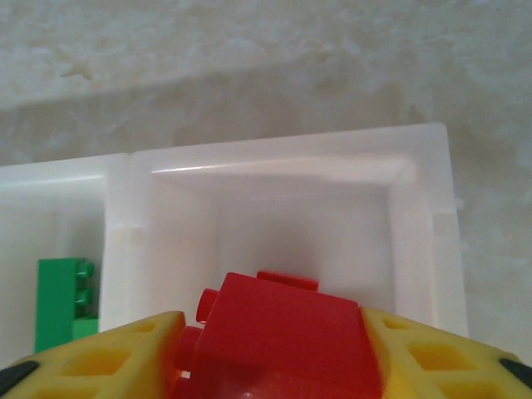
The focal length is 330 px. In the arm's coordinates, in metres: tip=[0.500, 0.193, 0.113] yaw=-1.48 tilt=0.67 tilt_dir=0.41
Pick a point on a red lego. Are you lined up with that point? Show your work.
Red lego: at (283, 324)
Where the gripper would land, going straight down: (268, 326)
Gap right in the image ≈ 0.006 m
Gap up in the image ≈ 0.002 m
Image right, in the arm's axes = (cos(yaw), sin(yaw)) = (cos(-1.48), sin(-1.48)) = (0.091, -0.996)
Image up, in the arm's axes = (-sin(yaw), cos(yaw)) = (0.996, 0.091)
Move = gap right · image right + gap up · image up = 0.006 · (0.091, -0.996) + 0.002 · (0.996, 0.091) = (0.003, -0.006) m
Goal = tip + move = (0.500, 0.193) + (0.003, -0.006) = (0.503, 0.187) m
Length of the move = √(0.003² + (-0.006)²) = 0.007 m
Lined up (within 0.02 m)? 0.007 < 0.02, so yes
